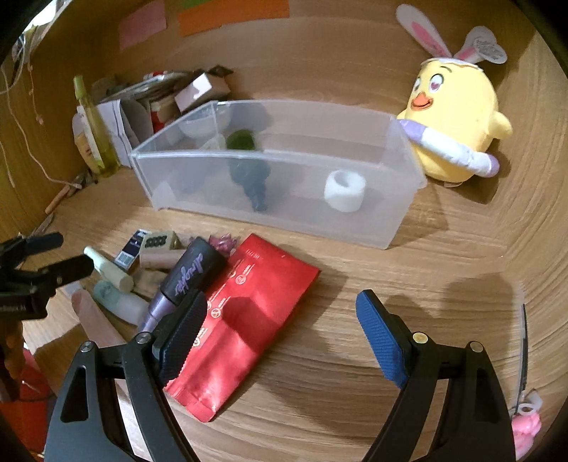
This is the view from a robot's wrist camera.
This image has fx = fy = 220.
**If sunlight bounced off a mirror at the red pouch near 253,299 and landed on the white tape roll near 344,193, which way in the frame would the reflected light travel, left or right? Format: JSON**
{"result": "right"}

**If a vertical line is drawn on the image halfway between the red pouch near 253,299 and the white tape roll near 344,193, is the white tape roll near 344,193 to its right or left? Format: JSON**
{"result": "right"}

